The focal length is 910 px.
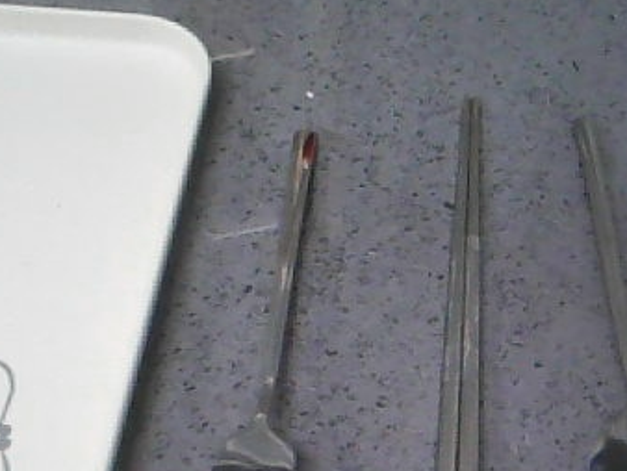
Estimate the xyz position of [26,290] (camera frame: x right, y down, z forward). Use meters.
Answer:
(-0.096, 0.019, 0.323)

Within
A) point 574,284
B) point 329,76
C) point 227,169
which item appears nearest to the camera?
point 574,284

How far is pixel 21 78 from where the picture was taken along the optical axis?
0.388m

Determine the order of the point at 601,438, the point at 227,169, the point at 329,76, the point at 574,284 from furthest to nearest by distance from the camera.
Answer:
1. the point at 329,76
2. the point at 227,169
3. the point at 574,284
4. the point at 601,438

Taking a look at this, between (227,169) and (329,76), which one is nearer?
(227,169)

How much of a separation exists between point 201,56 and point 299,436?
166mm

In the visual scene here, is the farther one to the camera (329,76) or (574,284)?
(329,76)

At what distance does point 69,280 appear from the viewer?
0.325 meters

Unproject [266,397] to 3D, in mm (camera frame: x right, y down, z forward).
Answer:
(-15, 52, 294)

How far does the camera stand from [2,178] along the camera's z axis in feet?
1.166

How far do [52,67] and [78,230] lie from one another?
8.8cm

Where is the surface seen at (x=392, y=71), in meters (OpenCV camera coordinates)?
(0.033, -0.069, 0.389)

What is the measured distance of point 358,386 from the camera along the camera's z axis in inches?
11.64

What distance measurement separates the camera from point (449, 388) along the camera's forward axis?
292 mm

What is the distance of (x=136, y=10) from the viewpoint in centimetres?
41.7

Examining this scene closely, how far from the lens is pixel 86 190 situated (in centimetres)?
35.0

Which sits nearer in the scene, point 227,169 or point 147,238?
point 147,238

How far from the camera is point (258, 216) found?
34.2cm

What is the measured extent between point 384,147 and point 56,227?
125mm

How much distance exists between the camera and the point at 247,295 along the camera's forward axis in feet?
1.050

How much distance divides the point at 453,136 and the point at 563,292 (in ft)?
0.274

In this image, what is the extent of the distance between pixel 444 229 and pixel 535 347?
5.9cm

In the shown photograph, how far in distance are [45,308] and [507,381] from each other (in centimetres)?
15.6
